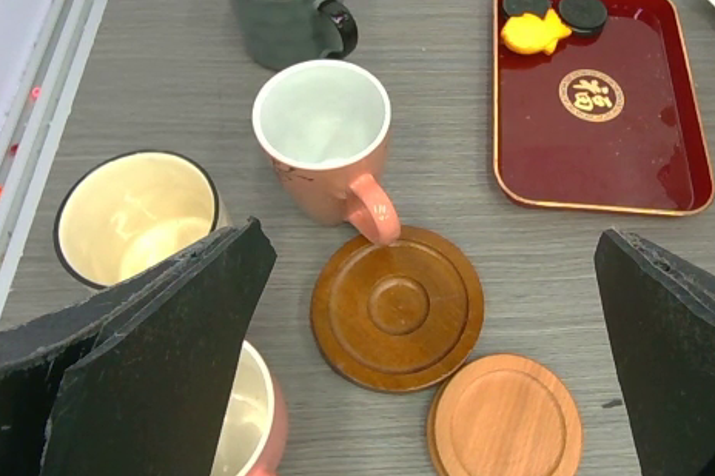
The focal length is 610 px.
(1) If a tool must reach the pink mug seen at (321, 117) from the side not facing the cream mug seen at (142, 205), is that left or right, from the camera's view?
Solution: right
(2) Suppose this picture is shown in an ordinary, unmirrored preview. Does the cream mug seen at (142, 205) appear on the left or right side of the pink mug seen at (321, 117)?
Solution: left
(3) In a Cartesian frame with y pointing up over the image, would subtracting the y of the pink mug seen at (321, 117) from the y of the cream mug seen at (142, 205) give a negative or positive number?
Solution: negative
